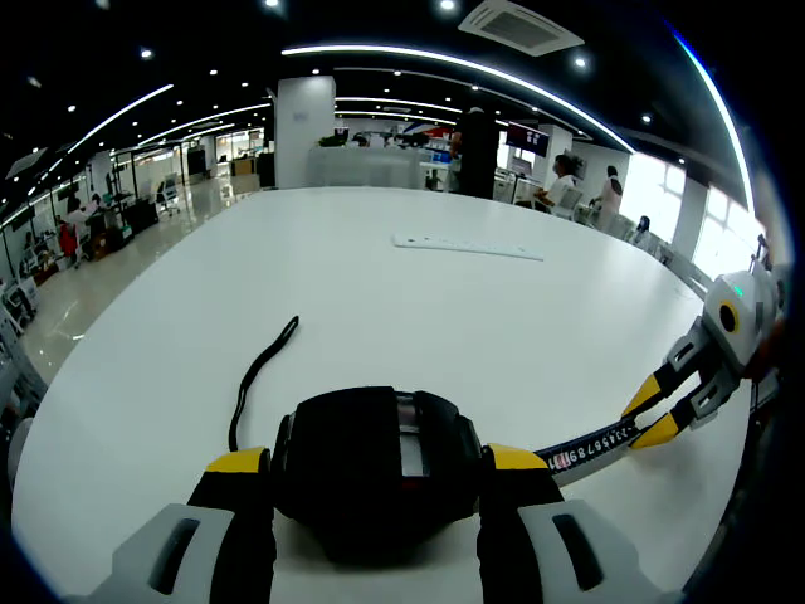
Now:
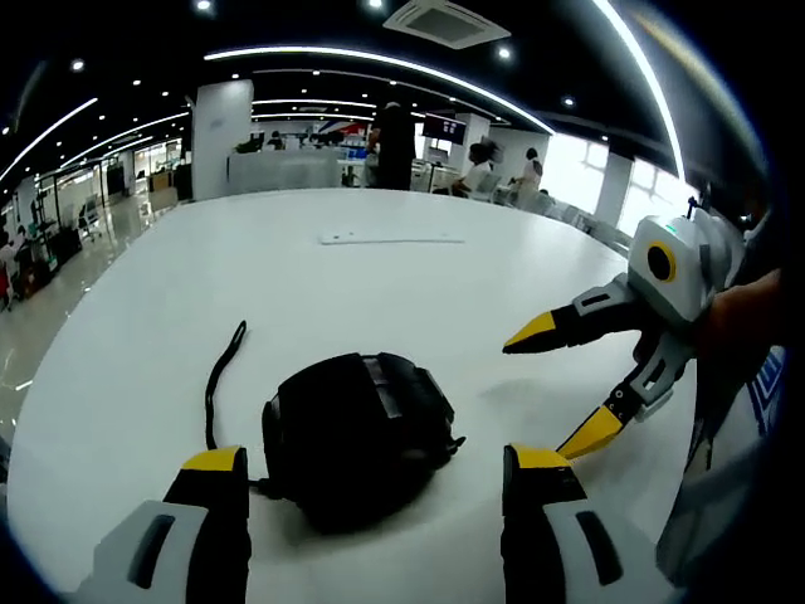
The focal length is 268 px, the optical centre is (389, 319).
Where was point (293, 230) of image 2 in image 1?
[367, 229]
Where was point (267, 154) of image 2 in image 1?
[350, 150]
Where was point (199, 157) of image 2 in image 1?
[282, 148]
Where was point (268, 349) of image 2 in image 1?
[317, 349]
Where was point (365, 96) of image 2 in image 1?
[448, 100]
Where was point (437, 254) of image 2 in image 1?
[513, 270]
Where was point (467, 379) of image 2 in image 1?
[522, 416]
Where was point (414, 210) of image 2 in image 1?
[495, 221]
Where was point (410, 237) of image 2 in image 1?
[487, 248]
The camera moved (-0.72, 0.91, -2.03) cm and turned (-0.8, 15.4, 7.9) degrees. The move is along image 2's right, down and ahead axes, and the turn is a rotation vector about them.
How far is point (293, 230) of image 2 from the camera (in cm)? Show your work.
Match in image 1: (367, 229)
Lens distortion: too large to triangulate
Depth by eye ≈ 46.4 cm
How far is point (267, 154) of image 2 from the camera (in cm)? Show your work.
Match in image 1: (350, 150)
Lens distortion: too large to triangulate
Depth by eye ≈ 82.7 cm
